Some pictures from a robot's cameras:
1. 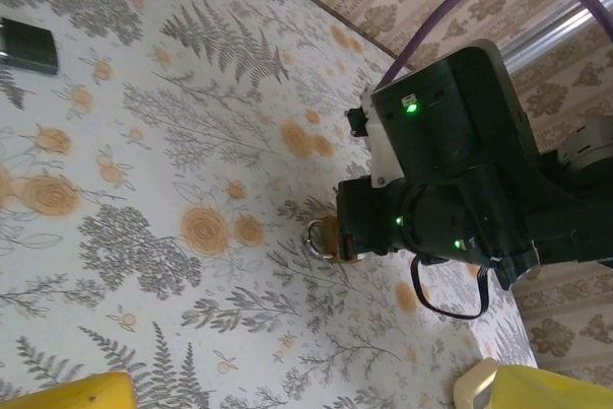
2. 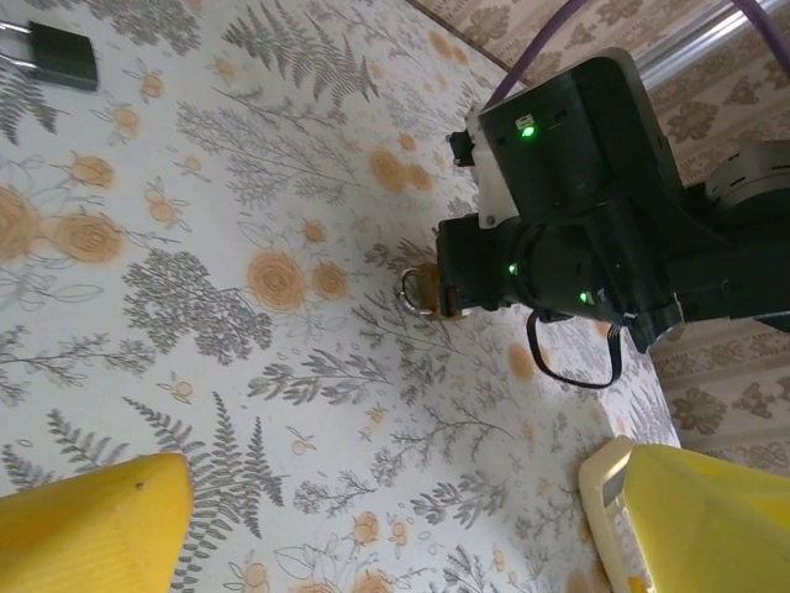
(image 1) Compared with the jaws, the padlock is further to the left in the image.
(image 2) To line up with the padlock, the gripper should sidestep left.
